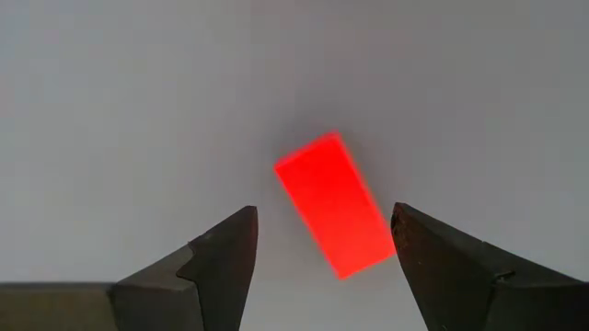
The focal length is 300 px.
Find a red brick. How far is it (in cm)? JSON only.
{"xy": [333, 202], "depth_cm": 13.0}
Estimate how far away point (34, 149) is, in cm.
14.4
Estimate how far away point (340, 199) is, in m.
0.130
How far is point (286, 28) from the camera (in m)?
0.130
